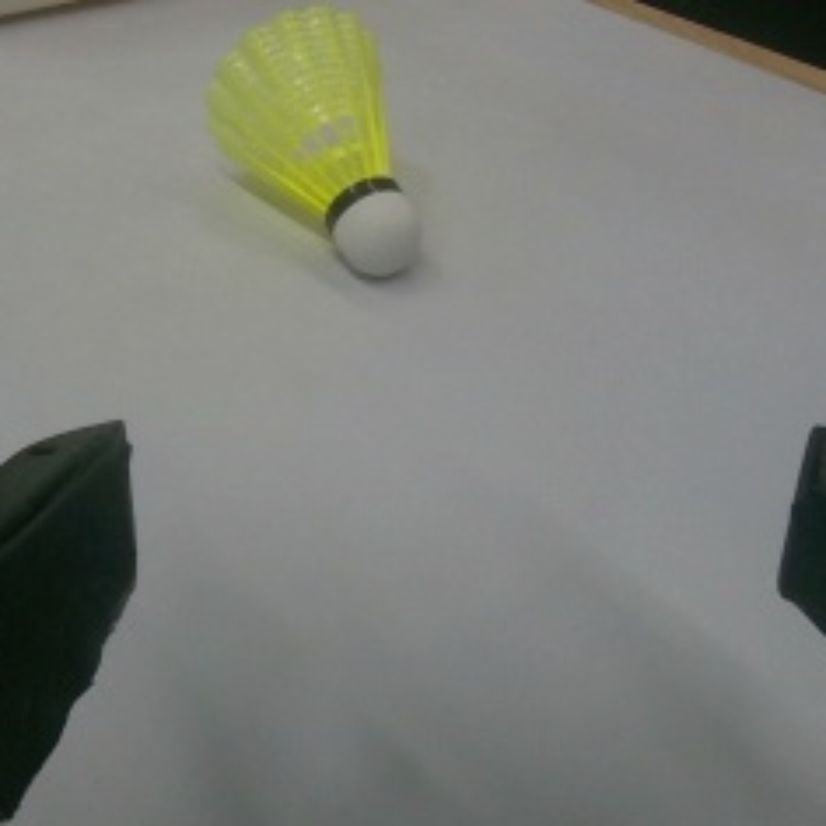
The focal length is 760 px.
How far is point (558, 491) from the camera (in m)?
0.19
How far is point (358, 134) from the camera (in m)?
0.23
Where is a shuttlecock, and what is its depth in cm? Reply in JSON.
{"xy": [295, 113], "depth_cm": 23.6}
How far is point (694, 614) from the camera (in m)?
0.17
